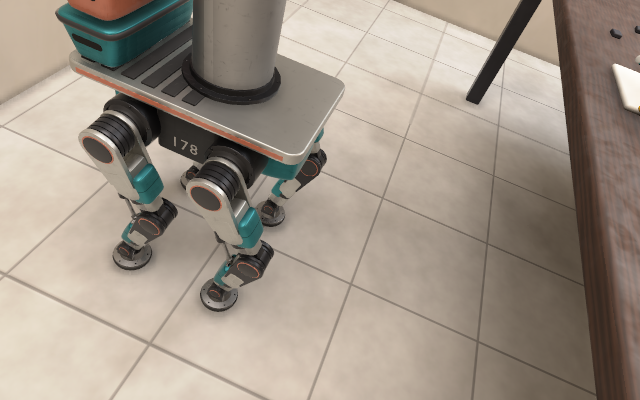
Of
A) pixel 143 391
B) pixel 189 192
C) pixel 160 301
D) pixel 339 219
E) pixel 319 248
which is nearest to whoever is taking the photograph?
pixel 189 192

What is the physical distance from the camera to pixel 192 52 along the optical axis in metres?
0.82

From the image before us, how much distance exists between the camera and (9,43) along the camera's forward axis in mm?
1368

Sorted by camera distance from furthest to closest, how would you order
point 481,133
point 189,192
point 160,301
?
1. point 481,133
2. point 160,301
3. point 189,192

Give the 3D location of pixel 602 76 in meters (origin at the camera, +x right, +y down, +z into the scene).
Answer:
(0.559, -0.244, 0.860)

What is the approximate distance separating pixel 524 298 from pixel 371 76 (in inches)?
48.49

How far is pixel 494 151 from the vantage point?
1.94 metres

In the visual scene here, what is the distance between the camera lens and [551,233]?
1.66 m

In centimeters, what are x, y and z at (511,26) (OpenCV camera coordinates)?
(83.2, -75.4, 188.9)

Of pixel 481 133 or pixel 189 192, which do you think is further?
pixel 481 133

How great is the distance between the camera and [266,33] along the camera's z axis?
756 mm

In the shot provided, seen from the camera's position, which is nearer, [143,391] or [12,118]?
[143,391]

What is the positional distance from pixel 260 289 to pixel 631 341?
0.92 m

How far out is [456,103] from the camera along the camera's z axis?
84.17 inches

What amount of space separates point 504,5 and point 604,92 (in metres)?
2.14

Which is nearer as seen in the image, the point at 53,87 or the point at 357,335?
the point at 357,335

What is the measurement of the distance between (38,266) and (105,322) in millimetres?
239

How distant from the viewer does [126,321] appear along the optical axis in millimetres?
1062

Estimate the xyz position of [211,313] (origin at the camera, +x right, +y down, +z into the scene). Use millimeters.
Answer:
(-281, 294, 1126)

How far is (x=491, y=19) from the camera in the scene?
2701 millimetres

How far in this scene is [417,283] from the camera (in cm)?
134.8

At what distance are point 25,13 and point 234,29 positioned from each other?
1066 mm

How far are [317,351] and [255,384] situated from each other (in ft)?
0.59
